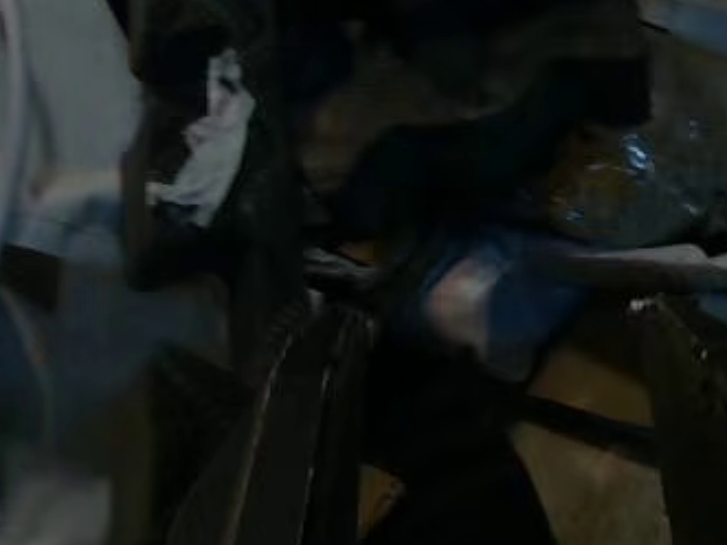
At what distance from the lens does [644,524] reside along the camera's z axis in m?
0.199

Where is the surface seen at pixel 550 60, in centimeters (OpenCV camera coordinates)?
(3.9, -4.4, 18.4)

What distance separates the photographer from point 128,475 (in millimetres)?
148

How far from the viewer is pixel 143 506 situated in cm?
14.4

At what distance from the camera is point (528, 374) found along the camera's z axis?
229 millimetres

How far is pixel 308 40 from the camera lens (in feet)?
0.688

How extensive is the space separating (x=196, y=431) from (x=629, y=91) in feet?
0.365

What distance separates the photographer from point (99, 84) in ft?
0.657

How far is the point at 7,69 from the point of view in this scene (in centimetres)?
19.5

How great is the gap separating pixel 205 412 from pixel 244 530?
79 mm

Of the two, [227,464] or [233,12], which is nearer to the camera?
[227,464]

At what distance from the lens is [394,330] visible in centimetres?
23.0

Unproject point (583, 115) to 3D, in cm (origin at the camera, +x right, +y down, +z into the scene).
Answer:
(4.8, -3.5, 19.4)

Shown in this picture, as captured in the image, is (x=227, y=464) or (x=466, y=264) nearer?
(x=227, y=464)

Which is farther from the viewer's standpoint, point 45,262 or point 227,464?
point 45,262

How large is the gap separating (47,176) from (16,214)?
1.1cm

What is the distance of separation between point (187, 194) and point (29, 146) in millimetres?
36

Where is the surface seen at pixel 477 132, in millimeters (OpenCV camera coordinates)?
(24, -29, 184)

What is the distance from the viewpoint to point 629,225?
208 millimetres

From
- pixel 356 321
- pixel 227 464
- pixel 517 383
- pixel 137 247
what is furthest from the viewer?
pixel 517 383

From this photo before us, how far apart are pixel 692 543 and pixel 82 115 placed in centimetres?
15.0

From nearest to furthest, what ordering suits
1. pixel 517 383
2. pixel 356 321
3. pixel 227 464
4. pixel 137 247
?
pixel 227 464
pixel 356 321
pixel 137 247
pixel 517 383
